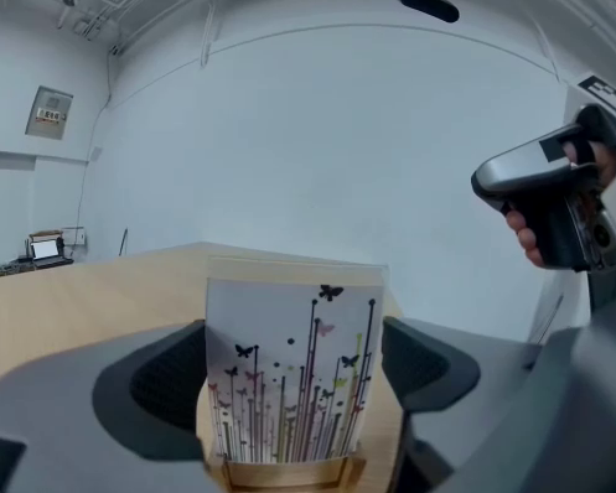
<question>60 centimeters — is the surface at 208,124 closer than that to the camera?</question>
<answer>No</answer>
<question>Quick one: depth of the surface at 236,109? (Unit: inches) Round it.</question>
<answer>35</answer>
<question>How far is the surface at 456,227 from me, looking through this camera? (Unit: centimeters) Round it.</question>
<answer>78</answer>
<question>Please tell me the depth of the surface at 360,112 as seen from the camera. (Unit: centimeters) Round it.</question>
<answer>77</answer>
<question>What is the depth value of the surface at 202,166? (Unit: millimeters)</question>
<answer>988</answer>
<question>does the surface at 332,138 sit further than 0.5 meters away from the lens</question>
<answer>Yes</answer>
